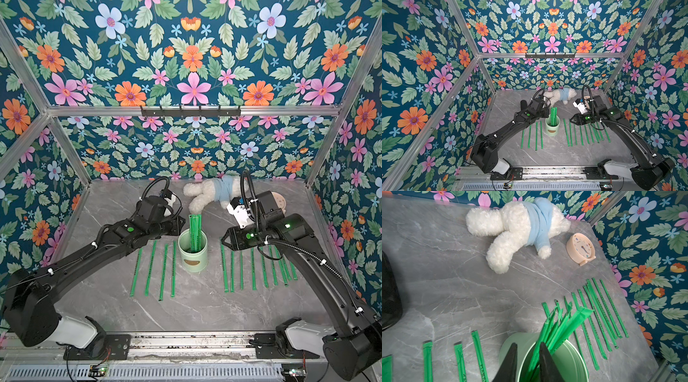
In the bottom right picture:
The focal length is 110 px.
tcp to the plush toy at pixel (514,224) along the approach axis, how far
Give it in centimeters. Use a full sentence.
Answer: Along where the gripper points, the separation between its tips and the plush toy at pixel (514,224) is 25.2 cm.
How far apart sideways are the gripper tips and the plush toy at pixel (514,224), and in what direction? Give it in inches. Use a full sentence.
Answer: The left-right offset of the plush toy at pixel (514,224) with respect to the end effector is 1.6 in to the left.
